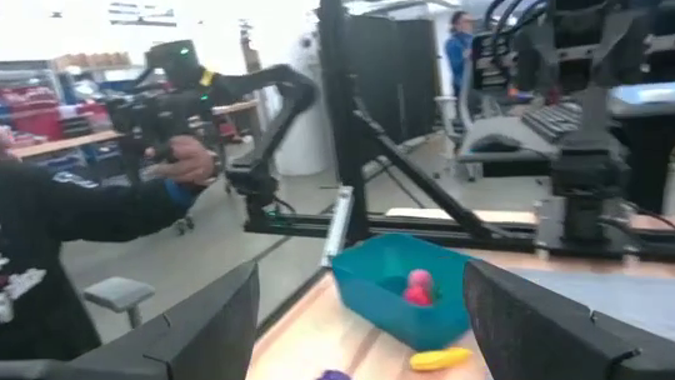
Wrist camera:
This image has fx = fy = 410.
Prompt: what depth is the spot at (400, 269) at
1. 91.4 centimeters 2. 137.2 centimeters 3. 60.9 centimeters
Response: 3. 60.9 centimeters

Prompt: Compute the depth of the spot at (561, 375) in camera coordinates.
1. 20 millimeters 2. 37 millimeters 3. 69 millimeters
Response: 3. 69 millimeters

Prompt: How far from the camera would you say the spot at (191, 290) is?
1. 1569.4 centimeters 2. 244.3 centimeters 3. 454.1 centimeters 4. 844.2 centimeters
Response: 2. 244.3 centimeters

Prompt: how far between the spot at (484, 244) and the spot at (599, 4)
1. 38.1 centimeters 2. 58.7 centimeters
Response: 1. 38.1 centimeters

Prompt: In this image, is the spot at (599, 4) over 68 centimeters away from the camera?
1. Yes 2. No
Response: 2. No

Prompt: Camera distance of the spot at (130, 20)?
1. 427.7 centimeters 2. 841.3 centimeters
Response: 1. 427.7 centimeters

